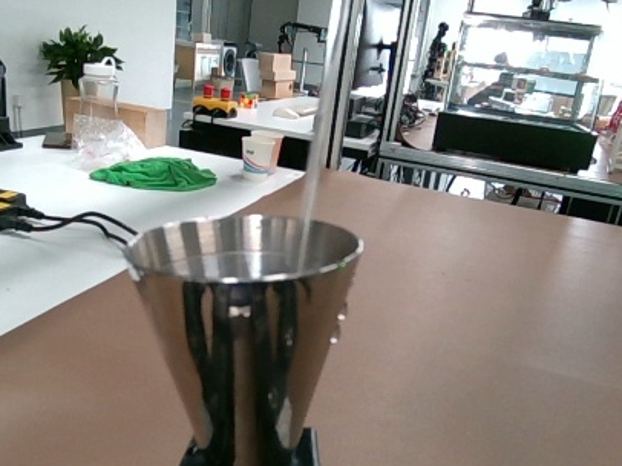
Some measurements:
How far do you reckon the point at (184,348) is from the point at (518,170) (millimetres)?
1876mm
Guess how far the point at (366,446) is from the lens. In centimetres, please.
45.2cm
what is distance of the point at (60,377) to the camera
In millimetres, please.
482mm
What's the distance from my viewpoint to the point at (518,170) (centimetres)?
184.8cm
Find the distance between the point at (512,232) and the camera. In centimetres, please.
111.0cm
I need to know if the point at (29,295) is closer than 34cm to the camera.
no
